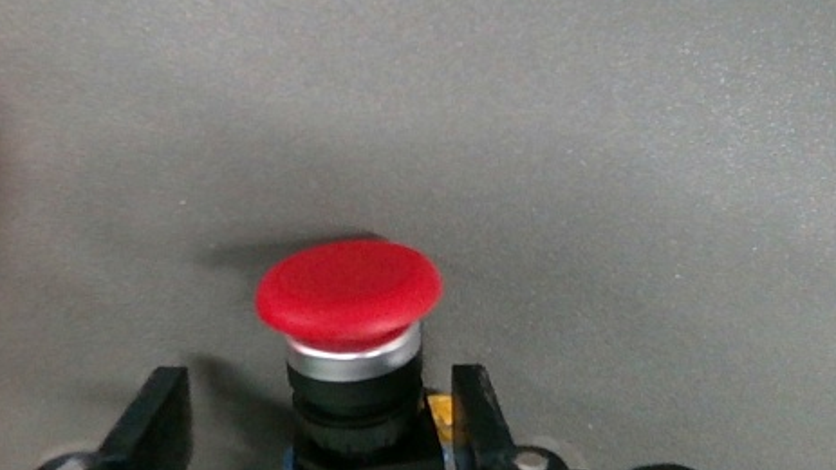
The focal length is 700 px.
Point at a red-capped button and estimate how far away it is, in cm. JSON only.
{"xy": [342, 297], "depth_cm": 13.7}
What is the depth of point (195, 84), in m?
0.153
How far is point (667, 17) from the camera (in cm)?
15.4
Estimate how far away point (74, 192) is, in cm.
15.6
